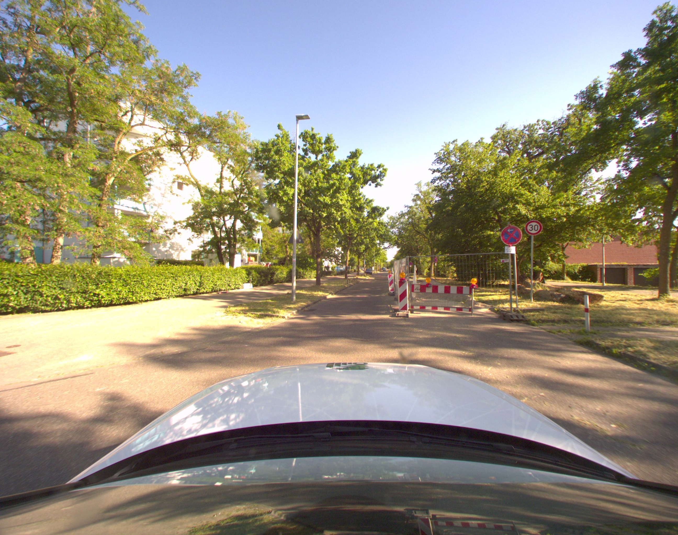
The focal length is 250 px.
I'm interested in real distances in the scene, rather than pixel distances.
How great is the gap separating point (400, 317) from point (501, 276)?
13.9 metres

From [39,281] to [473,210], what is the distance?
18.9 metres

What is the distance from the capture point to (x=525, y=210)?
13.5 metres

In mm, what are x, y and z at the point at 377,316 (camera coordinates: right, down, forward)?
(1113, 1634, 8267)

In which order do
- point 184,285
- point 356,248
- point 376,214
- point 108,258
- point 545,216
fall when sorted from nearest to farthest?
point 184,285 → point 545,216 → point 108,258 → point 376,214 → point 356,248

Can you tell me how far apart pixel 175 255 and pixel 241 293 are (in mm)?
20400

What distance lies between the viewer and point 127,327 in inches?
272

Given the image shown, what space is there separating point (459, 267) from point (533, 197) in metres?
8.73

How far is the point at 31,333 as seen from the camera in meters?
6.23

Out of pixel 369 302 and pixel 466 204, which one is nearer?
pixel 369 302

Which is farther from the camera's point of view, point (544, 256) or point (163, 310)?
point (544, 256)

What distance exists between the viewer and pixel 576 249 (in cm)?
3320

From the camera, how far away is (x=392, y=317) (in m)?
8.06

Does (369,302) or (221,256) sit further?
(221,256)

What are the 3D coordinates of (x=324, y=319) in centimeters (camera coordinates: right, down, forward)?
(-62, 169, 820)

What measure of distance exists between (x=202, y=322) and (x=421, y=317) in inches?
265

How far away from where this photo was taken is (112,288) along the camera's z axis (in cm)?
930

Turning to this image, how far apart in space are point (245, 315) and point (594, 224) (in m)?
17.6

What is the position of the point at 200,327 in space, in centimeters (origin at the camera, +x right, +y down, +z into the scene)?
(-400, 169, 707)

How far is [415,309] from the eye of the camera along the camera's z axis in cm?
926

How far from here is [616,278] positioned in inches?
1083

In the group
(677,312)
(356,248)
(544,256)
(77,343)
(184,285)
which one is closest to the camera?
(77,343)

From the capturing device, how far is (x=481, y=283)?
2244 cm
